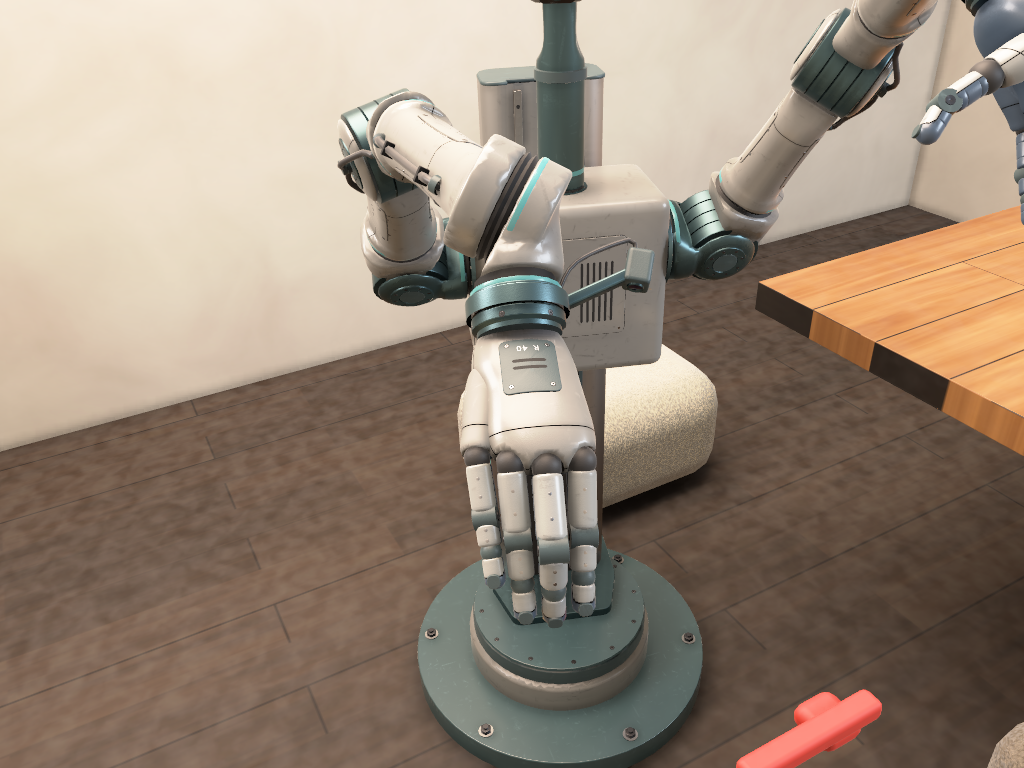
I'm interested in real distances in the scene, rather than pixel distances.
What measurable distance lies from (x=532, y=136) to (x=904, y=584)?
1.243m

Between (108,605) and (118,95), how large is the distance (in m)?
1.201

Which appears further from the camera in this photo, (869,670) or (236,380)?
(236,380)

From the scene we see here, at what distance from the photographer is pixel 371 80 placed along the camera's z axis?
2.352 meters

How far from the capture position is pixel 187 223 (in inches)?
90.12

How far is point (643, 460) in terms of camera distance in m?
1.927

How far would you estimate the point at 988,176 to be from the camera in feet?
10.904

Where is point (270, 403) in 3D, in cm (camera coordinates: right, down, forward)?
(-70.0, 5.6, 248.4)

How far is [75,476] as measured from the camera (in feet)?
7.261

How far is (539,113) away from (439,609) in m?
1.031

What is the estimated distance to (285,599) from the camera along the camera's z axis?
1.812 metres

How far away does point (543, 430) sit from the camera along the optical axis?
1.574 feet

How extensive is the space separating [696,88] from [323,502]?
1.853m

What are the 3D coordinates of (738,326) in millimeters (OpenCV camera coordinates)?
(736, -187, 2788)

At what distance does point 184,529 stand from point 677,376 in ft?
3.957

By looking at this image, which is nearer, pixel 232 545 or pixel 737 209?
pixel 737 209

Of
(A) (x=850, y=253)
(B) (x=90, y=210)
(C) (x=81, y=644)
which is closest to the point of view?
(C) (x=81, y=644)

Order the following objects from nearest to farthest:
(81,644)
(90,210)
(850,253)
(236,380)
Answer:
(81,644) < (90,210) < (236,380) < (850,253)

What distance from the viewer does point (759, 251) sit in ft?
10.848

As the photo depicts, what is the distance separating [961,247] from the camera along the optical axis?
147.6 cm

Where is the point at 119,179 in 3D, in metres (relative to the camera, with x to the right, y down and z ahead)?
(-0.989, -0.515, 2.162)

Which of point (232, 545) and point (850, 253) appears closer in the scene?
point (232, 545)

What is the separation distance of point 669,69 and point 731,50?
0.257 metres
